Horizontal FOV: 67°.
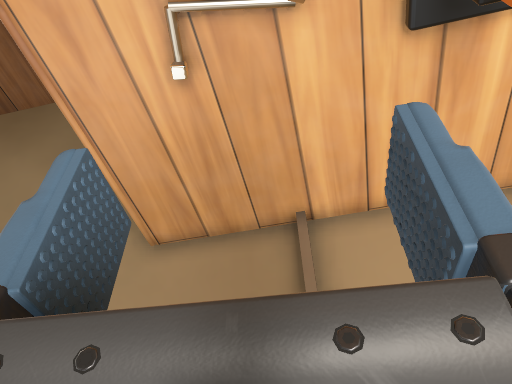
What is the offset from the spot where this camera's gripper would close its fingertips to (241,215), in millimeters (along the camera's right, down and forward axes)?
(-20, 45, 496)

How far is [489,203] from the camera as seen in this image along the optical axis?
0.268 ft

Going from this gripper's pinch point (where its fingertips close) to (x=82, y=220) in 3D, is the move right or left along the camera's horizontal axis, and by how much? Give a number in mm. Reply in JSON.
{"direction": "left", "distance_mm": 48}

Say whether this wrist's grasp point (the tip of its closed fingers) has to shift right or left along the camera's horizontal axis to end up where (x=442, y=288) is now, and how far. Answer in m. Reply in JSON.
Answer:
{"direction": "right", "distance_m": 0.034}

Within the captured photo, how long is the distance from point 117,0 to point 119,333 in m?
0.418

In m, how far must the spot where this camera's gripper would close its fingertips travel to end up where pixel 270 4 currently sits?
0.322

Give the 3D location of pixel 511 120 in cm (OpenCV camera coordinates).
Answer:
(33.8, -9.5, 51.0)

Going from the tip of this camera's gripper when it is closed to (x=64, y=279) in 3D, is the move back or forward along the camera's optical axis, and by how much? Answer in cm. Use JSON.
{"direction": "back", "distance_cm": 2.8}

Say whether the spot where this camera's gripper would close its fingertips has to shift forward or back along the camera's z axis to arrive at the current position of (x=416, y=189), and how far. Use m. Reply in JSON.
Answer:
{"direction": "back", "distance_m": 0.032}

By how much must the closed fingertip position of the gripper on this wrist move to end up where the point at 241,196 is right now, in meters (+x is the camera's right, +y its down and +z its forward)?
(-0.019, 0.014, 0.467)

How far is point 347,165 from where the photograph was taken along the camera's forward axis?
559mm

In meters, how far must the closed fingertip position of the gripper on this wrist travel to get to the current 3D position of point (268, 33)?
0.340

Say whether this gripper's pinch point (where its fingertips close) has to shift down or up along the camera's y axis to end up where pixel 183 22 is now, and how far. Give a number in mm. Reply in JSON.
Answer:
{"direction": "up", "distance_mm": 176}

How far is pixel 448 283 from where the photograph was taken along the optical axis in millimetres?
64

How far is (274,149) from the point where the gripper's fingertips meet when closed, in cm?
41.0

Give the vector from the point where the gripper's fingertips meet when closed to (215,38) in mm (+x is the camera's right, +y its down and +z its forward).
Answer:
(-41, -164, 298)

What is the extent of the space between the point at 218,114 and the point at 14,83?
112.9 cm

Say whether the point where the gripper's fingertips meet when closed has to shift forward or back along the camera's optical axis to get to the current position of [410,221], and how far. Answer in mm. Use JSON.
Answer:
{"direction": "back", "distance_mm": 23}

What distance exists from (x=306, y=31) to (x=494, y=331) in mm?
418

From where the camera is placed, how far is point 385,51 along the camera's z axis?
1.452 feet
